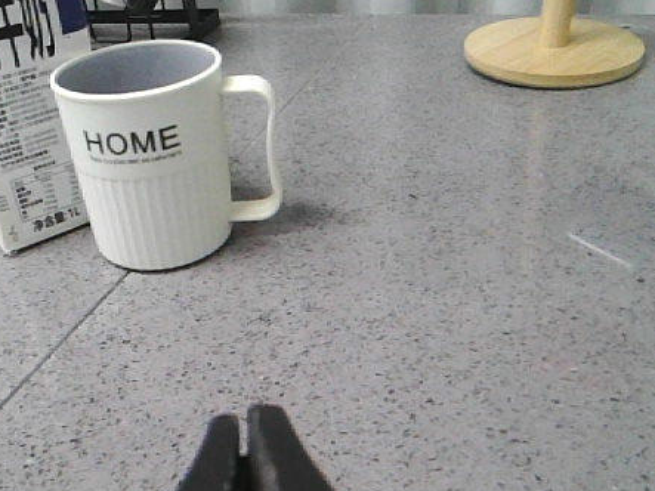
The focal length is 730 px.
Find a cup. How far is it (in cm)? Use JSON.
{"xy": [139, 104], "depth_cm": 32.2}
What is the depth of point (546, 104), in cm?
50.1
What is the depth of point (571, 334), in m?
0.307
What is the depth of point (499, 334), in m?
0.312
